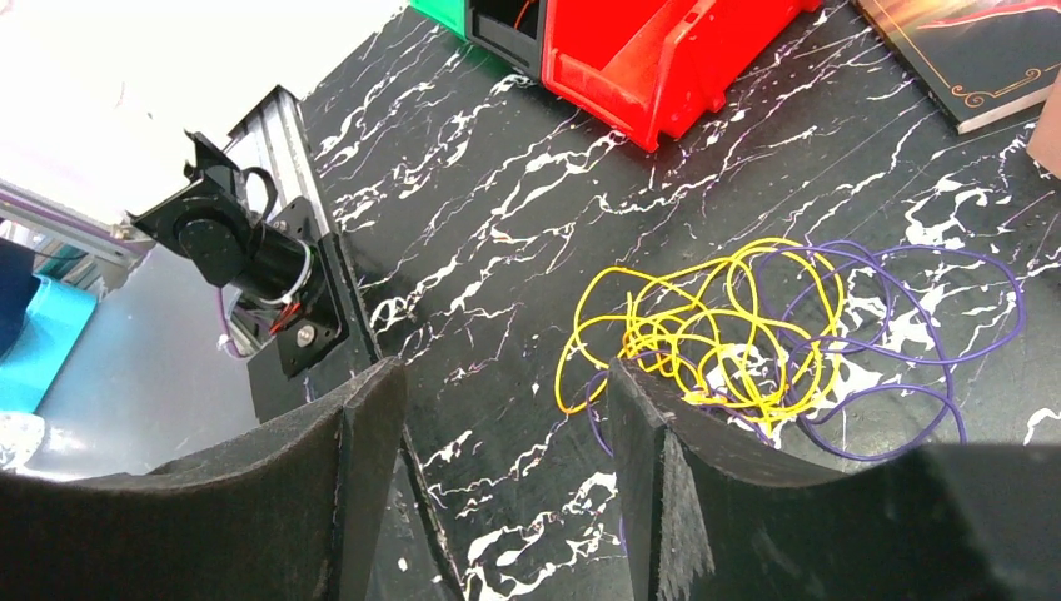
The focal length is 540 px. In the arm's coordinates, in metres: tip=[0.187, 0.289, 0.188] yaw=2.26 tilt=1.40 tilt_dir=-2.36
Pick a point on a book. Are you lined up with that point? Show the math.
Book: pixel (977, 46)
Where the gripper would land if lowered vertically: (671, 479)
Gap right in the picture: about 0.197 m
Gap up in the picture: about 0.199 m
Picture right, in the arm's axes = (cos(yaw), sin(yaw)) = (cos(2.26), sin(2.26)) = (-0.636, 0.772)
Picture up, in the arm's axes = (-sin(yaw), cos(yaw)) = (-0.772, -0.636)
Move = gap right * picture right + gap up * picture up = 0.197 * (-0.636, 0.772) + 0.199 * (-0.772, -0.636) = (-0.279, 0.026) m
New position = tip + move = (0.187, 0.289) + (-0.279, 0.026) = (-0.092, 0.315) m
Length of the move = sqrt((-0.279)^2 + 0.026^2) = 0.280 m
Lined up (within 0.02 m)? 0.280 >= 0.02, so no
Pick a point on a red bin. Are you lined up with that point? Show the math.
Red bin: pixel (634, 56)
Where the gripper would land if lowered vertically: (671, 479)
Gap right in the picture: about 0.020 m (measured parallel to the ground, though from here the point appears left of the landing spot)
Gap up in the picture: about 0.304 m
Picture right, in the arm's axes = (cos(yaw), sin(yaw)) = (cos(2.26), sin(2.26)) = (-0.636, 0.772)
Picture up, in the arm's axes = (-sin(yaw), cos(yaw)) = (-0.772, -0.636)
Move = gap right * picture right + gap up * picture up = 0.020 * (-0.636, 0.772) + 0.304 * (-0.772, -0.636) = (-0.247, -0.178) m
New position = tip + move = (0.187, 0.289) + (-0.247, -0.178) = (-0.060, 0.111) m
Length of the move = sqrt((-0.247)^2 + (-0.178)^2) = 0.304 m
Lined up (within 0.02 m)? 0.304 >= 0.02, so no
